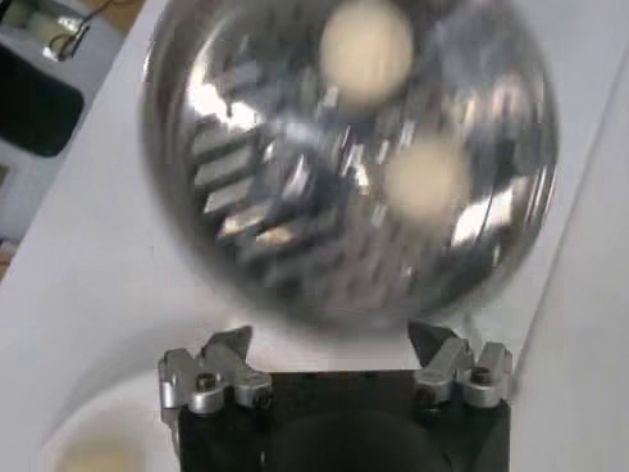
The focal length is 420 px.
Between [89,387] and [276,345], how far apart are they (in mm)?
204

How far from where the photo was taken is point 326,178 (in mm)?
354

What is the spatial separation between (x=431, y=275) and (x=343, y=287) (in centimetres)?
7.1

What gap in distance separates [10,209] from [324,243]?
881 mm

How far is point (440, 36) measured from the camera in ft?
1.106

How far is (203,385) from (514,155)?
0.279m

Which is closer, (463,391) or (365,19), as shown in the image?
(463,391)

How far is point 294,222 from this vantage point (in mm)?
348

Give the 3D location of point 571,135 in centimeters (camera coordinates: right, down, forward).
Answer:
(34.8, -13.6, 56.2)

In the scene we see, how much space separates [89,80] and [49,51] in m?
0.161

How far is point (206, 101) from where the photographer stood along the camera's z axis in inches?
13.03

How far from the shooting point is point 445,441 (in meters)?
0.126

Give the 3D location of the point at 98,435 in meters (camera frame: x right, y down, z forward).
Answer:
(-0.222, 0.205, 0.430)

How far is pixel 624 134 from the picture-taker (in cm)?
57.5

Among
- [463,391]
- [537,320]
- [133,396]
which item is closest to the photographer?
[463,391]

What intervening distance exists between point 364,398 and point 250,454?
0.145 ft

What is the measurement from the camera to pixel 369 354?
498 mm

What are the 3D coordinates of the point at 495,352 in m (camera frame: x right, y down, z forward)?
(0.074, 0.048, 0.171)

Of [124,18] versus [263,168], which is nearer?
[263,168]

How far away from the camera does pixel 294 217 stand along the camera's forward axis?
0.348 metres

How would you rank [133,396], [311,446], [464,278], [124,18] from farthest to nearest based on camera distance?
[124,18] → [133,396] → [464,278] → [311,446]

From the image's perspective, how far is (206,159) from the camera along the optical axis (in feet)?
1.112

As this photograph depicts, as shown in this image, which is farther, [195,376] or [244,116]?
[244,116]
